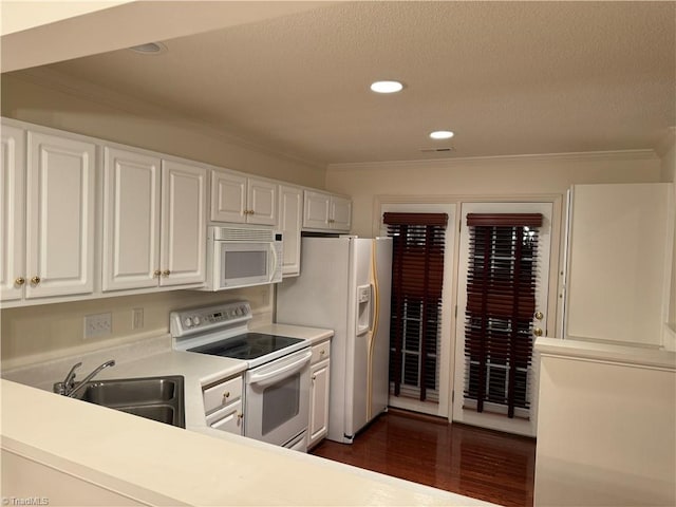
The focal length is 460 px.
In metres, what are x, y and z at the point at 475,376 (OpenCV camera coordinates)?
(1.23, 1.10, 4.08)

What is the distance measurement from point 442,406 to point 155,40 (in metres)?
3.92

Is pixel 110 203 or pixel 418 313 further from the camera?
pixel 418 313

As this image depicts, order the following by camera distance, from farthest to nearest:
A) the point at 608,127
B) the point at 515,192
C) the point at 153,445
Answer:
the point at 515,192 > the point at 608,127 > the point at 153,445

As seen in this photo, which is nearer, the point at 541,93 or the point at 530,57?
the point at 530,57

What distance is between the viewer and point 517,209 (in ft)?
12.8

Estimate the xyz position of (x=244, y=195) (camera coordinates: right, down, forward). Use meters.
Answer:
(-0.62, -0.38, 3.02)

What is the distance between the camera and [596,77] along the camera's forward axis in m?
1.96

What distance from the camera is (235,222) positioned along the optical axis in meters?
2.96

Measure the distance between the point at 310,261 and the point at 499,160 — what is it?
5.98ft

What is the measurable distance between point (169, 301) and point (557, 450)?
2.27 meters

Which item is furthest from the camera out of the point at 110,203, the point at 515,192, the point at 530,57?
the point at 515,192

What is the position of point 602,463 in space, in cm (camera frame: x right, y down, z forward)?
(106, 84, 184)

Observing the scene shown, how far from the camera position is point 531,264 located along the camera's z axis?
383 cm

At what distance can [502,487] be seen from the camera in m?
3.12

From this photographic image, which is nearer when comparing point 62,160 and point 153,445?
point 153,445

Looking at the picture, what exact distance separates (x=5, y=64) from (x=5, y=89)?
2.86ft

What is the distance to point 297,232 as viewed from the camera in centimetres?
364

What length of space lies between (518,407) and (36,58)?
400cm

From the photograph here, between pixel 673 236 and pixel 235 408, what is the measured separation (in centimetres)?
271

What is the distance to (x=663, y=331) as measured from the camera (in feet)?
8.76

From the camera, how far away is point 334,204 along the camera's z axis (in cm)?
416

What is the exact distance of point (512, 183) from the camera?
388 cm
